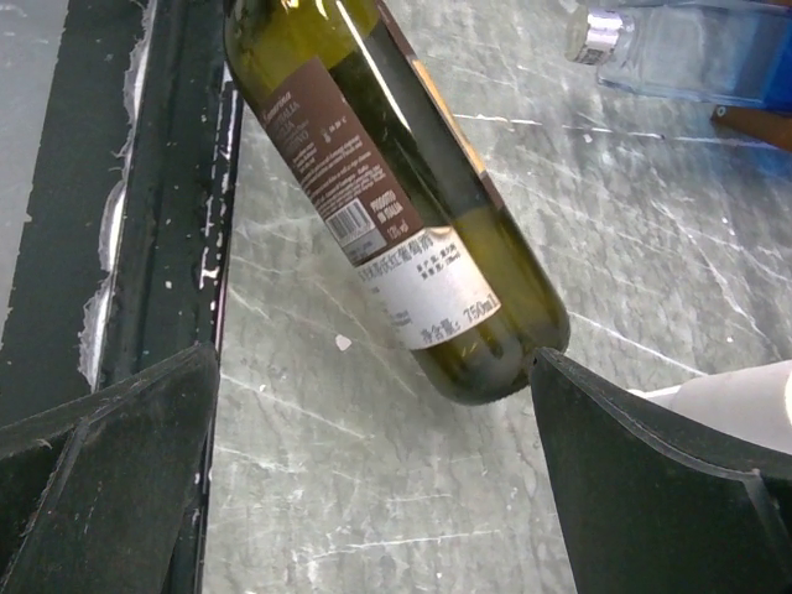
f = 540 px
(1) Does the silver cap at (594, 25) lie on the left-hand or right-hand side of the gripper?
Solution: Right
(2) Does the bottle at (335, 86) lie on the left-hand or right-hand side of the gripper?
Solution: Left
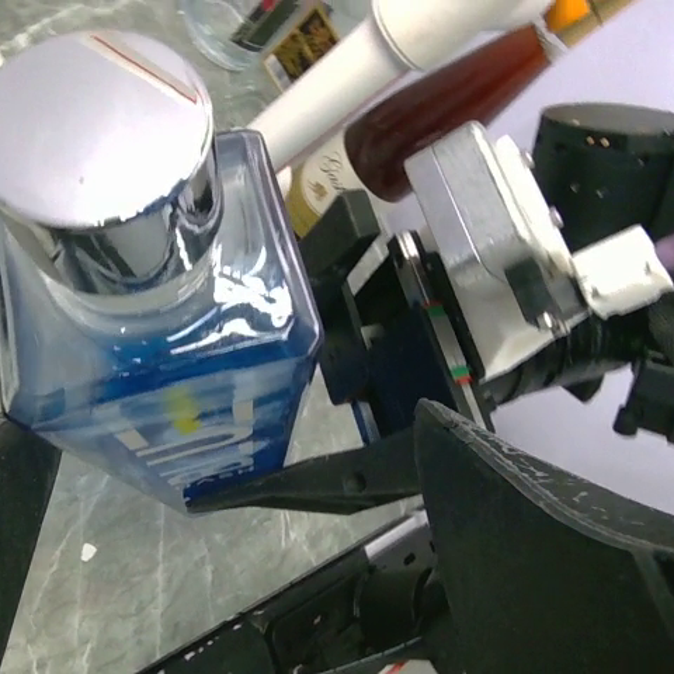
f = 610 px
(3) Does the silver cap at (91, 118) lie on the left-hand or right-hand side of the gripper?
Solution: Left
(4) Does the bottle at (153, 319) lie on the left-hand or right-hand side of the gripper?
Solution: Left
